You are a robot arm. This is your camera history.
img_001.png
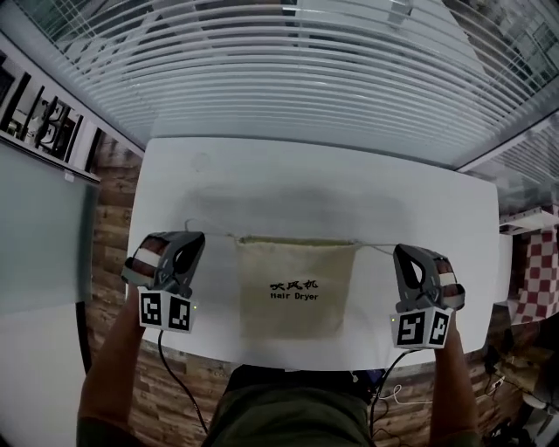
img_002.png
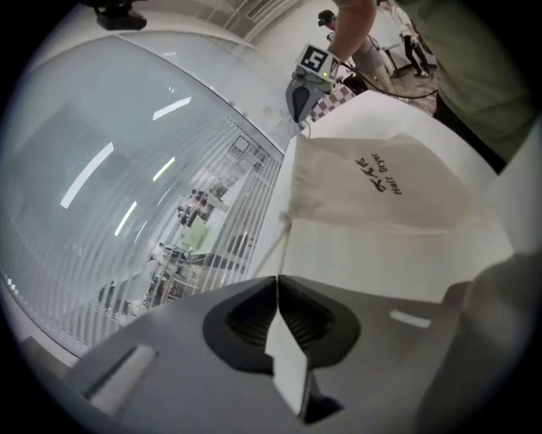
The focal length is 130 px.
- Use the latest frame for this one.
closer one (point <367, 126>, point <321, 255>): point <321, 255>
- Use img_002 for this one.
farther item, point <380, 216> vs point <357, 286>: point <380, 216>
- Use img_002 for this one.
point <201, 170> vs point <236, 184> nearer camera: point <201, 170>
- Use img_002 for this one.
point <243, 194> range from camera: 48.3 cm
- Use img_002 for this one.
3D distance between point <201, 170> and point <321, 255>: 44.7 cm
